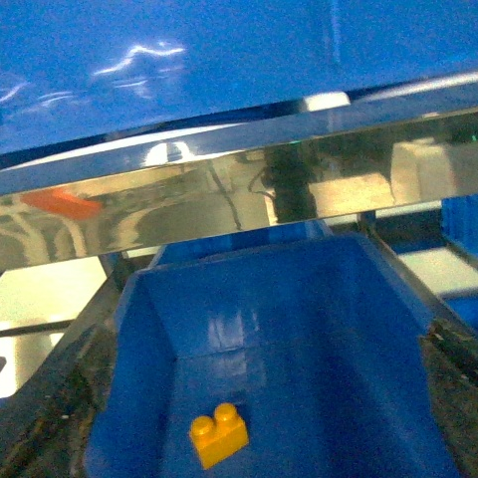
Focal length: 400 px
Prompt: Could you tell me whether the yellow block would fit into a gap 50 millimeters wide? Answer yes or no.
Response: No.

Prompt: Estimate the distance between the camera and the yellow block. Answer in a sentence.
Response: The camera depth at the yellow block is 471 millimeters.

